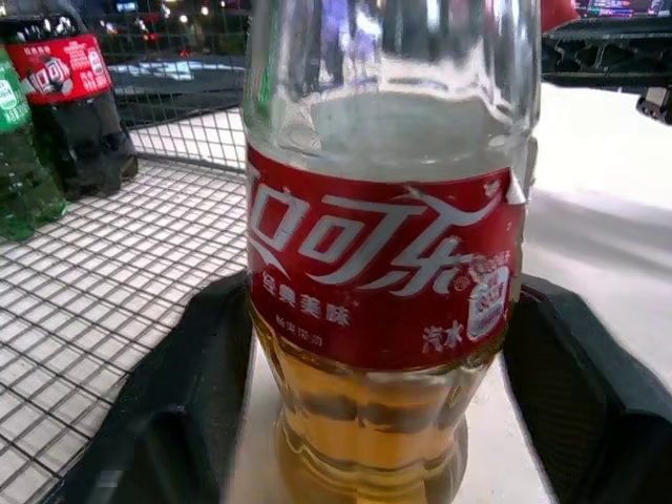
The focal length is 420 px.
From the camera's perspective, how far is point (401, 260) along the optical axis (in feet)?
0.202

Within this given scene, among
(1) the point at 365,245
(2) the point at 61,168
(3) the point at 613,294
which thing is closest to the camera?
(1) the point at 365,245

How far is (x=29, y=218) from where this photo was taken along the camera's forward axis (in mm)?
257

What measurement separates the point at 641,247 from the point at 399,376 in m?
0.232

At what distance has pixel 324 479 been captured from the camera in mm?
99

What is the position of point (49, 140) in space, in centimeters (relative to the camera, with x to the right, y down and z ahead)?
(-18.5, -7.3, 26.6)

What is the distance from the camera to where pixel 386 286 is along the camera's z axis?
63 millimetres

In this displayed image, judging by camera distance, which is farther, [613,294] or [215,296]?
[613,294]

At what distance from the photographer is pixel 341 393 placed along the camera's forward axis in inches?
2.91

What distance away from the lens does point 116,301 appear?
206 mm

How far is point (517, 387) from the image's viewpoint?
83mm

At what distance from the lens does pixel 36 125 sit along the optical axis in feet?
0.847

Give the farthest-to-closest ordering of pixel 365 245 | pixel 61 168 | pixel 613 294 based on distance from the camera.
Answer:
pixel 61 168 → pixel 613 294 → pixel 365 245

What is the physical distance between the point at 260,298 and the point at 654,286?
216 millimetres

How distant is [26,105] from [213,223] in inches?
4.91

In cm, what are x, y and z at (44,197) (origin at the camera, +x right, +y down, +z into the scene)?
(-18.6, -3.5, 26.1)

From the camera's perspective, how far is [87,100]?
0.263 m

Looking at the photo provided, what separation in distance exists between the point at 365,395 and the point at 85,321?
0.570 feet

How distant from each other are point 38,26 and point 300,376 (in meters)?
0.280

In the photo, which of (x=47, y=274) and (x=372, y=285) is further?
(x=47, y=274)

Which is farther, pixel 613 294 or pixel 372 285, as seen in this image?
pixel 613 294

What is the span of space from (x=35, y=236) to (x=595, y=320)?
30.6 cm

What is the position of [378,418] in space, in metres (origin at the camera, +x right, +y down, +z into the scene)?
(0.008, 0.030, 0.076)
